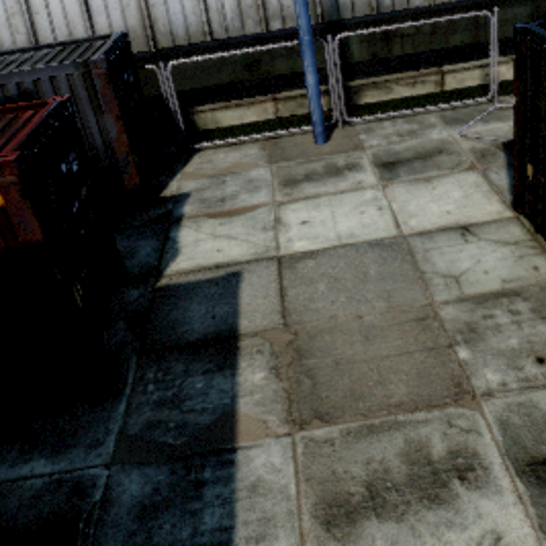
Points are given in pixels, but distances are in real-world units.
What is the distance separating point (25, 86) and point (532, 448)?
33.7 ft

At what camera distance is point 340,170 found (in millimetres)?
13183

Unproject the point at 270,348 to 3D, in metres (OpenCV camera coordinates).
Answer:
(0.00, 0.95, 8.62)

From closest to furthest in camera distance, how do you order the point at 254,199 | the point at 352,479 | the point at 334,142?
1. the point at 352,479
2. the point at 254,199
3. the point at 334,142

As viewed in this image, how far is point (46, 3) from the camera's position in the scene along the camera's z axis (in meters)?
16.3

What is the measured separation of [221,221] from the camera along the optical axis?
39.6 feet

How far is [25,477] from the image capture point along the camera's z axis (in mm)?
7482

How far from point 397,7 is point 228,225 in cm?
842

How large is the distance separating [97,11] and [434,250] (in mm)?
11315

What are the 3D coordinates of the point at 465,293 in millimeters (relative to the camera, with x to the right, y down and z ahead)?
(2666, 253, 8870)

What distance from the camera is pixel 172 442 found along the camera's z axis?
7503 mm

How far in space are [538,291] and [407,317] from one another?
5.95 feet

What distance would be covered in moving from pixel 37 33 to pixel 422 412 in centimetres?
1423

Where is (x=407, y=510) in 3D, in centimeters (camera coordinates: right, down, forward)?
(128, 218, 617)

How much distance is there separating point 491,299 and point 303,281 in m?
2.77

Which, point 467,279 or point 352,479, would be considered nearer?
point 352,479

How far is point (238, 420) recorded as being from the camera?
7.61 m

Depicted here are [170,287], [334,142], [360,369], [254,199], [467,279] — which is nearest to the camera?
[360,369]

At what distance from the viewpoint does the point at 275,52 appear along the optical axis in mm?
16727

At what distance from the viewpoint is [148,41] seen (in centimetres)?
1660

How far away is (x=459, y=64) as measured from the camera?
653 inches

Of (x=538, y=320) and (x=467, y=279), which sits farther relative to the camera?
(x=467, y=279)

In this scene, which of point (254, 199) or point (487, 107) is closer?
point (254, 199)
